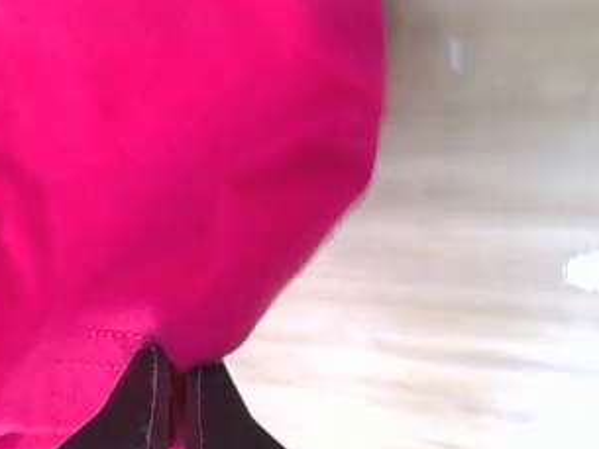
**Question:** Pixel (354,49) or pixel (466,359), which one's closer?
**Answer:** Pixel (354,49), by the look of it.

**Question:** what depth is pixel (366,79) at
[millimeters]
**Answer:** The depth is 175 mm.

**Question:** camera to pixel (391,263) distance pls
[millimeters]
**Answer:** Roughly 202 mm.

